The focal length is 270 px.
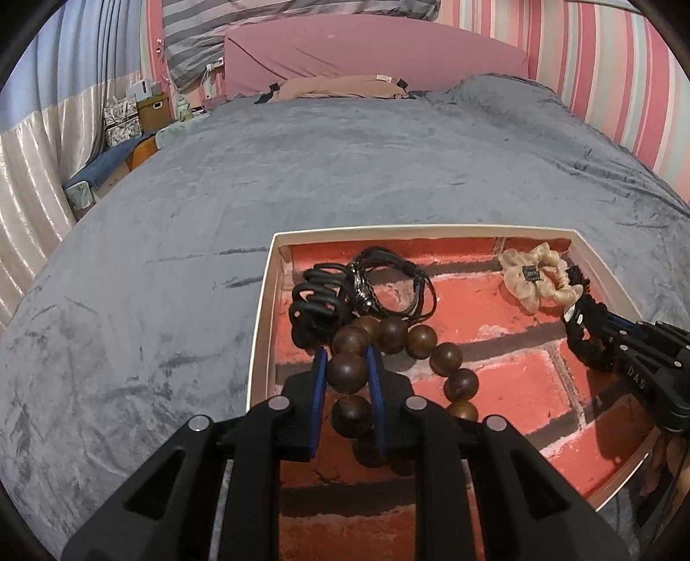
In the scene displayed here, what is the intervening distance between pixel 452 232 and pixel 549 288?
0.100m

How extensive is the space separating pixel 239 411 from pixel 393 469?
0.094m

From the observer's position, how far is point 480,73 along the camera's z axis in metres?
1.097

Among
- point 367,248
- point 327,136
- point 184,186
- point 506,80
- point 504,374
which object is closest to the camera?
point 504,374

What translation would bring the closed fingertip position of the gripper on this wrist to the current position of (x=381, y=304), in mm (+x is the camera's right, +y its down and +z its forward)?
(27, -19, 63)

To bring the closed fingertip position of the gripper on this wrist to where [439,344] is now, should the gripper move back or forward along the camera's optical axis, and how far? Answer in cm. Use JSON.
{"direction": "forward", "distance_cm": 3.9}

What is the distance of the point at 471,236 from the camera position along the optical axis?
0.222 m

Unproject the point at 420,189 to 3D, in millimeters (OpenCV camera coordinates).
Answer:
(99, -124, 329)

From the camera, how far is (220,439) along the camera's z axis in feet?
0.206

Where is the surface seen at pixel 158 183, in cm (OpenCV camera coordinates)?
(-36.2, -19.3, 39.5)

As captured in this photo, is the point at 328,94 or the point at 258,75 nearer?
the point at 328,94

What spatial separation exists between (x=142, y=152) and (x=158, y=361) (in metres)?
1.706

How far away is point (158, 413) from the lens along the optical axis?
0.128 m

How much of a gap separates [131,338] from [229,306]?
3.82 inches

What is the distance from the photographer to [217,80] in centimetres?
122.9

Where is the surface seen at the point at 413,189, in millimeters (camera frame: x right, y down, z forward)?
(90, -124, 329)

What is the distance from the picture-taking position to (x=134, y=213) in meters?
0.317

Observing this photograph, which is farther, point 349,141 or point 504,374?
point 349,141

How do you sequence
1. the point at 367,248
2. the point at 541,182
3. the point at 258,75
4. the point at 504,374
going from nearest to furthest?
1. the point at 504,374
2. the point at 367,248
3. the point at 541,182
4. the point at 258,75

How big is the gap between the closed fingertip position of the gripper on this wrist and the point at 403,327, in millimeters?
46

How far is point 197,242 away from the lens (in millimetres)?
255

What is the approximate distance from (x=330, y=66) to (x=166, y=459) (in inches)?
67.97

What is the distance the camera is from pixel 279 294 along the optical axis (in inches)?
7.63

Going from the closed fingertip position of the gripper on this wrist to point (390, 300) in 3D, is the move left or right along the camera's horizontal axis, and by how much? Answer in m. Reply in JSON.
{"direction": "right", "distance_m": 0.033}

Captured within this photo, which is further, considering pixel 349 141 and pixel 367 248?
pixel 349 141

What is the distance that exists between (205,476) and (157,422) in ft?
0.406

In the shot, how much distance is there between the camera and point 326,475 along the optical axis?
11.2cm
